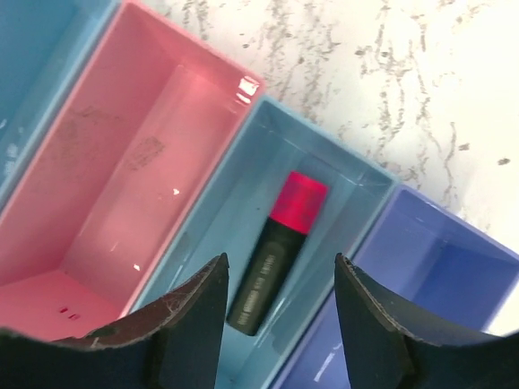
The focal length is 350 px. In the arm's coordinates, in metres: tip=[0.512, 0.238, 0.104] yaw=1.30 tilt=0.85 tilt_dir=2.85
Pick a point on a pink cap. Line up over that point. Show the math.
Pink cap: at (303, 194)
Going straight down, the gripper lands at: (279, 248)
Offset right in the image ≈ 0.014 m
Offset up in the image ≈ 0.032 m
Image right, in the arm's axes = (cos(yaw), sin(yaw)) = (cos(1.30), sin(1.30)) = (0.267, 0.964)
Image up, in the arm's axes = (-sin(yaw), cos(yaw)) = (-0.964, 0.267)
Move = offset right × image right + offset up × image up = 0.014 × (0.267, 0.964) + 0.032 × (-0.964, 0.267) = (-0.027, 0.022) m
Target = tip + move = (0.512, 0.238) + (-0.027, 0.022) = (0.485, 0.260) m
Distance to move = √((-0.027)² + 0.022²) = 0.035 m
Lined up before the move (within 0.02 m)? 0.035 ≥ 0.02, so no
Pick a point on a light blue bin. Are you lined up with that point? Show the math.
Light blue bin: at (275, 143)
Going straight down, the gripper lands at: (279, 248)
Offset right in the image ≈ -0.003 m
Offset up in the image ≈ 0.066 m
Image right, in the arm's axes = (cos(yaw), sin(yaw)) = (cos(1.30), sin(1.30)) = (0.267, 0.964)
Image up, in the arm's axes = (-sin(yaw), cos(yaw)) = (-0.964, 0.267)
Move = offset right × image right + offset up × image up = -0.003 × (0.267, 0.964) + 0.066 × (-0.964, 0.267) = (-0.064, 0.015) m
Target = tip + move = (0.512, 0.238) + (-0.064, 0.015) = (0.448, 0.253) m
Distance to move = √((-0.064)² + 0.015²) = 0.066 m
Lined up (within 0.02 m)? 0.066 ≥ 0.02, so no
